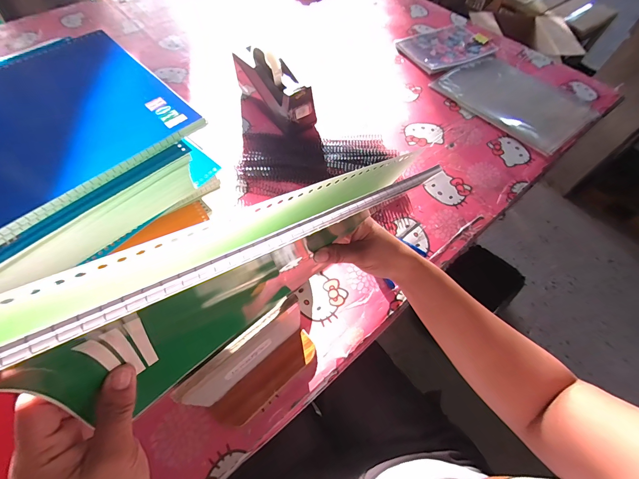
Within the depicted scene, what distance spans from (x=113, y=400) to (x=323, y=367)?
262mm

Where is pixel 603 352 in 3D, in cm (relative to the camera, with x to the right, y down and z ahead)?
(116.6, 46.5, 123.5)

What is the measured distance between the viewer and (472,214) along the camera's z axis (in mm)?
531

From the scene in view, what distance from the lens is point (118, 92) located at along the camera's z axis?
11.54 inches

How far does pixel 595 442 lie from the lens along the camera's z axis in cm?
23.4

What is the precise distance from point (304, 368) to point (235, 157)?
39.8cm

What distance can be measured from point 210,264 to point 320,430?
0.369m

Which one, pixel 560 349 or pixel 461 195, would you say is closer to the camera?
pixel 461 195

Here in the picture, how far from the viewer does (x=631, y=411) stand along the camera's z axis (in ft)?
0.798

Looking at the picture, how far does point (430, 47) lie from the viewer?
30.96 inches

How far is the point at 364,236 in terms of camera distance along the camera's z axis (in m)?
0.308

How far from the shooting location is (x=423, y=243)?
0.503 m

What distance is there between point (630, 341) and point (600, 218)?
629 millimetres

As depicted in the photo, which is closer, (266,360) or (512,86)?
(266,360)

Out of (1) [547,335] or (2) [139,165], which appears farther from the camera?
(1) [547,335]

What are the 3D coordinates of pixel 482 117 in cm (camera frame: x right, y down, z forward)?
(36.0, -27.0, 66.5)

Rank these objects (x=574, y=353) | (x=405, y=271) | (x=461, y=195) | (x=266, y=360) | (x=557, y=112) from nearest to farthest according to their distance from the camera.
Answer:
(x=405, y=271), (x=266, y=360), (x=461, y=195), (x=557, y=112), (x=574, y=353)

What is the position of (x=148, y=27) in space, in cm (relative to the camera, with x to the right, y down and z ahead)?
(-46.2, -57.0, 81.0)

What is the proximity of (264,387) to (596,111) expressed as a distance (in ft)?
2.966

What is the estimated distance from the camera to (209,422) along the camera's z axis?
36.9cm

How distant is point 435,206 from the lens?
542 millimetres

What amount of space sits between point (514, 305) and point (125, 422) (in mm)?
1492

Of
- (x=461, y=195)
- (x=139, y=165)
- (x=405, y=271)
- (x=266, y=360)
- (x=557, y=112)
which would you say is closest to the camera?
(x=139, y=165)
